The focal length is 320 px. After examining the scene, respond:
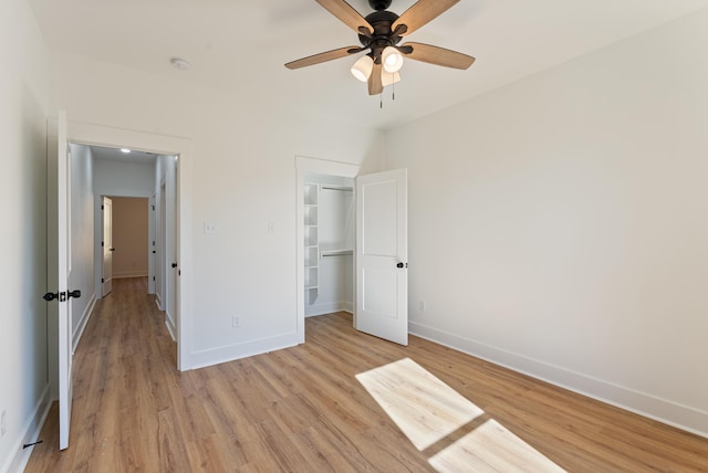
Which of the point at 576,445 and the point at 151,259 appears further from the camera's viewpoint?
the point at 151,259

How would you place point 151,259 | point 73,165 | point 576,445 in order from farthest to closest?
point 151,259 → point 73,165 → point 576,445

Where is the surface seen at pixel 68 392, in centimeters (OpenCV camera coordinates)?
(-171, 94, 192)

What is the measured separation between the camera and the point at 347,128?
3.99 m

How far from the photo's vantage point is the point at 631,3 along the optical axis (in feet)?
6.35

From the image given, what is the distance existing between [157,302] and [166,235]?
79.0 inches

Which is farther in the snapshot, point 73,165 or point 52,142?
point 73,165

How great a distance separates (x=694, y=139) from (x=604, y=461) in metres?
2.05

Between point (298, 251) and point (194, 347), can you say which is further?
point (298, 251)

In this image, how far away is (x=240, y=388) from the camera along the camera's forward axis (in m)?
2.62

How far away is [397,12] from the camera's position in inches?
78.5

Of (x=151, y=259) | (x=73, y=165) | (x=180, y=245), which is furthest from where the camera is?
(x=151, y=259)

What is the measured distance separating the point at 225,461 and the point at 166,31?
2747mm

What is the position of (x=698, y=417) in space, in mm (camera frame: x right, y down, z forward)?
(2192, 1151, 2039)

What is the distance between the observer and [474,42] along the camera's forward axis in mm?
2307

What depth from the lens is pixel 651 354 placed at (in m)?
2.23

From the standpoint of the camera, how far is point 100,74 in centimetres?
256

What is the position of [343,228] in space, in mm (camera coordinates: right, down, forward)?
(-172, -136, 5234)

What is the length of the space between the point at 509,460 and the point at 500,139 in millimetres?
2585

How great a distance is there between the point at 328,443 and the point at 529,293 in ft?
6.92

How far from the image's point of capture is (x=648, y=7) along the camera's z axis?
1.96 meters

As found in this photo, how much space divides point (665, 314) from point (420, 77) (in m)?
2.54

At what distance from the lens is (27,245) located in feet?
6.27
